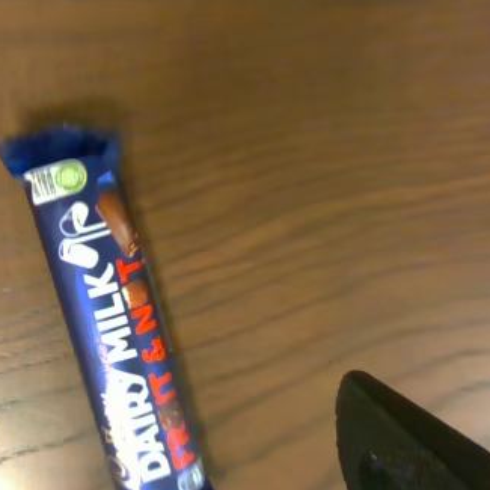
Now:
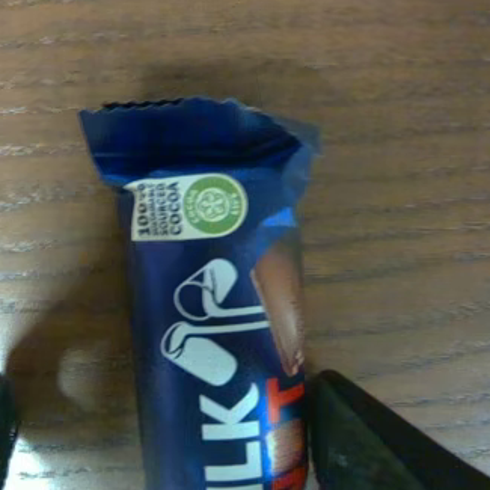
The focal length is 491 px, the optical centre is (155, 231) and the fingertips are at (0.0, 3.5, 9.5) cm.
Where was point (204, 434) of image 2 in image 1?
[89, 295]
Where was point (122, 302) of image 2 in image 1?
[41, 246]
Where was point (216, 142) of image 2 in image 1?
[66, 148]
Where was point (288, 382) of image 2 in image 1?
[129, 260]
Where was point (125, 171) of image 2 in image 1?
[22, 170]
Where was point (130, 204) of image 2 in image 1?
[29, 186]
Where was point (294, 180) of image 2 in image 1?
[110, 158]
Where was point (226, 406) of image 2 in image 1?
[97, 277]
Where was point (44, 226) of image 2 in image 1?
out of view
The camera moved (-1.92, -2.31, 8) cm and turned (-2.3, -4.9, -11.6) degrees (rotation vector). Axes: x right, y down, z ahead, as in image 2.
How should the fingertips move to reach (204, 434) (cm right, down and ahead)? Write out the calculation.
Match in image 1: (89, 295)
Lens distortion: small
Corrected for the turn = (89, 295) rotated by (2.3, 4.9, 11.6) degrees = (122, 265)
Disparity in y = 265 − 434 = -169 px
Pixels from centre = 265 − 231 = 34 px
Depth = (focal length × move down − pixels from centre × move ahead) ÷ disparity = (491 × (-2.31) − 34 × 8) ÷ (-169) = (-1134.21 − 272) ÷ (-169) = -1406.21 ÷ (-169) = 8.3 cm
Right of the camera = (x − centre x) × depth ÷ focal length = (204 − 155) × 8.3 ÷ 491 = 0.8 cm
Down from the camera = (y − centre y) × depth ÷ focal length = (434 − 231) × 8.3 ÷ 491 = 3.4 cm
From the fingertips = (right, down, depth) − fingertips = (0.8, 3.4, 8.3) − (0.0, 3.5, 9.5) = (0.8, -0.1, -1.2) cm
Between the fingers? yes
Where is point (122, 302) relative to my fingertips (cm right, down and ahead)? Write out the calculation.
Match in image 1: (41, 246)
Lens distortion: small
Corrected for the turn = (41, 246) rotated by (2.3, 4.9, 11.6) degrees = (85, 208)
Disparity in y = 208 − 302 = -94 px
Pixels from centre = 208 − 231 = -23 px
Depth = (focal length × move down − pixels from centre × move ahead) ÷ disparity = (491 × (-2.31) − (-23) × 8) ÷ (-94) = (-1134.21 − (-184)) ÷ (-94) = -950.21 ÷ (-94) = 10.1 cm
Right of the camera = (x − centre x) × depth ÷ focal length = (122 − 155) × 10.1 ÷ 491 = -0.7 cm
Down from the camera = (y − centre y) × depth ÷ focal length = (302 − 231) × 10.1 ÷ 491 = 1.5 cm
From the fingertips = (right, down, depth) − fingertips = (-0.7, 1.5, 10.1) − (0.0, 3.5, 9.5) = (-0.7, -2.0, 0.6) cm
Between the fingers? maybe
